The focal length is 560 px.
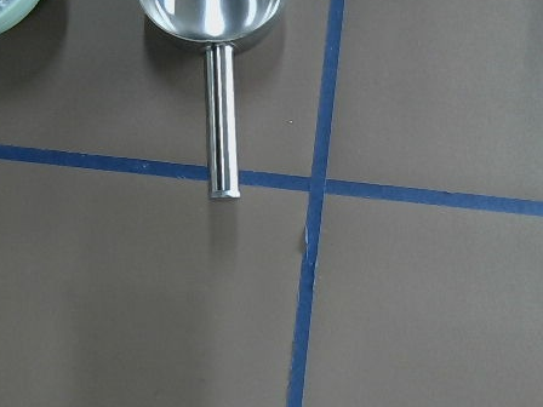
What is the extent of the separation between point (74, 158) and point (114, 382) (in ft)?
0.505

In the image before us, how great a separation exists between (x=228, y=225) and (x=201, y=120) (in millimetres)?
75

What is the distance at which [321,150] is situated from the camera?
38.3 centimetres

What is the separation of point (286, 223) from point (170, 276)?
0.087m

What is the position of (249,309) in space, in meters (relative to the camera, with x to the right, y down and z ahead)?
(-0.015, 0.071, 0.378)

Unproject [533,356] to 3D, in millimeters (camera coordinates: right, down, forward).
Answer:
(174, 102, 380)

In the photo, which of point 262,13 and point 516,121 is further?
point 516,121

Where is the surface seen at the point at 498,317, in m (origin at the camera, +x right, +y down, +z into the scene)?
(0.152, 0.076, 0.381)

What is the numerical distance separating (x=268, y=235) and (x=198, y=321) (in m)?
0.075

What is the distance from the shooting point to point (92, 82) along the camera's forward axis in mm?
383

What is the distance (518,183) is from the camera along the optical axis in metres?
0.385

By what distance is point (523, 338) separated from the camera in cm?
38.0

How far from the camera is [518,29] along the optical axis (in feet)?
1.278

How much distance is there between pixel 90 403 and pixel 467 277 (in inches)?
10.47

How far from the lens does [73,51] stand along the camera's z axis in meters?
0.383

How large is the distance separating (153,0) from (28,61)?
0.337 ft

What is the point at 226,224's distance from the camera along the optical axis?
0.380 m

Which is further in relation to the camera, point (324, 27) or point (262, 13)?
point (324, 27)

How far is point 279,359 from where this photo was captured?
1.236ft

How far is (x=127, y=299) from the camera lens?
377 millimetres
